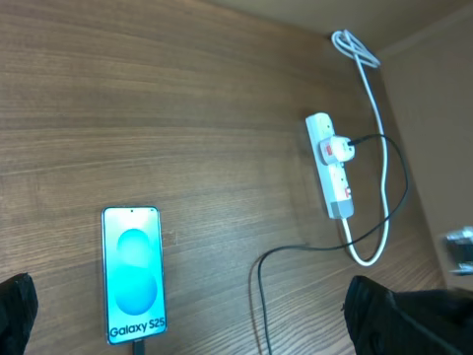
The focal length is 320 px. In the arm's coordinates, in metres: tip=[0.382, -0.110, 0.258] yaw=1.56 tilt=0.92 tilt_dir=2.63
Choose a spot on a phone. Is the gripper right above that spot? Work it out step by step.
Phone: at (132, 237)
Going straight down, the gripper lands at: (46, 282)
Offset right in the picture ≈ 0.084 m
Offset up in the picture ≈ 0.051 m
Picture right, in the arm's axes = (cos(yaw), sin(yaw)) = (cos(1.56), sin(1.56)) = (0.011, 1.000)
Picture up, in the arm's axes = (-sin(yaw), cos(yaw)) = (-1.000, 0.011)
Move = offset right * picture right + offset up * picture up = 0.084 * (0.011, 1.000) + 0.051 * (-1.000, 0.011) = (-0.050, 0.085) m
New position = tip + move = (0.382, -0.110) + (-0.050, 0.085) = (0.332, -0.025) m
Distance to move = sqrt((-0.050)^2 + 0.085^2) = 0.099 m
Lined up (within 0.02 m)? 0.099 >= 0.02, so no
